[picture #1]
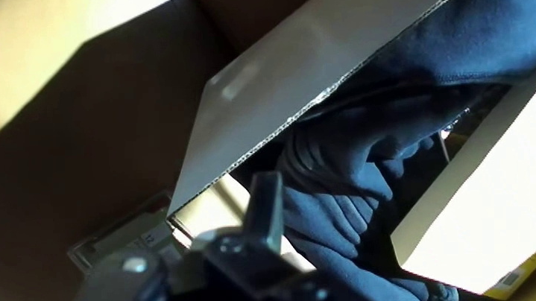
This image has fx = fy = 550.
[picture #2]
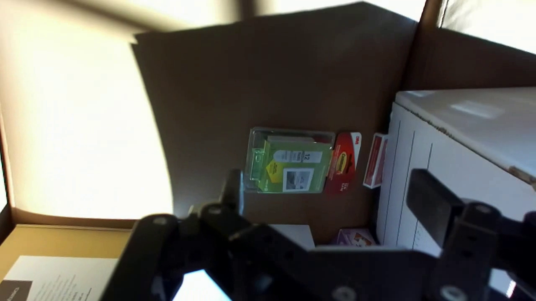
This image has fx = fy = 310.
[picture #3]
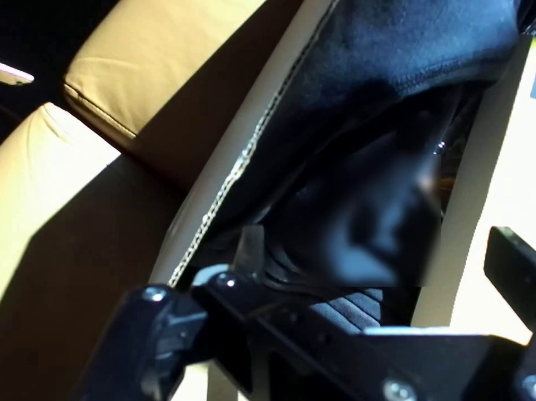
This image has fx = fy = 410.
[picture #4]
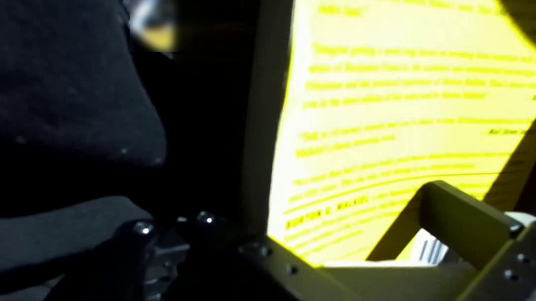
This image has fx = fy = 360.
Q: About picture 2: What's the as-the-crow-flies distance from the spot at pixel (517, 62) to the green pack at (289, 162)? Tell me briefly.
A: Best guess: 39.7 cm.
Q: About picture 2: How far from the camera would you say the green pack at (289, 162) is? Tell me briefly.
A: Close to 43.6 cm.
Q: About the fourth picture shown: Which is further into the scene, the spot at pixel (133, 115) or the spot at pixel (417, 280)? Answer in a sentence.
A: The spot at pixel (133, 115) lies farther out.
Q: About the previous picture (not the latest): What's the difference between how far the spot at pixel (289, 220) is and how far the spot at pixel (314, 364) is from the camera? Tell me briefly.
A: Around 17.4 cm, I think.
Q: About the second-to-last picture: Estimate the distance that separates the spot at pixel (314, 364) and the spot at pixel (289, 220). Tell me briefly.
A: approx 17.5 cm
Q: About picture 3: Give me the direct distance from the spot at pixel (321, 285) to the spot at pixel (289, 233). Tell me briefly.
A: 5.5 cm
